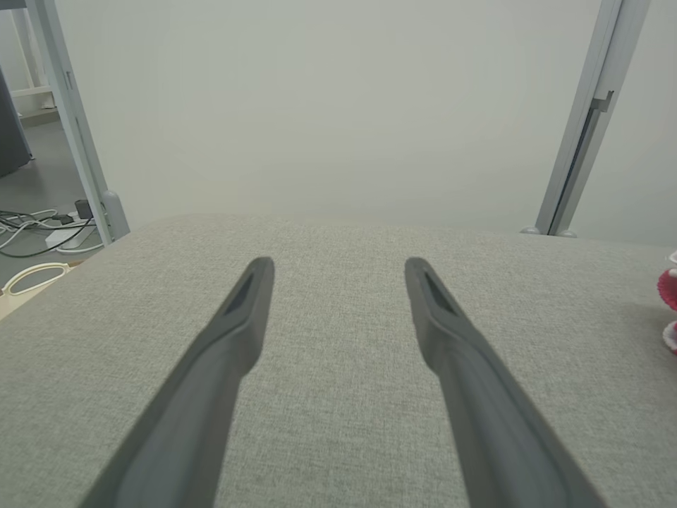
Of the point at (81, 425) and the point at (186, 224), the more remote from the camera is the point at (186, 224).
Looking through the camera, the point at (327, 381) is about 8.9 inches away.
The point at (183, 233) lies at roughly 16.9 inches from the camera.
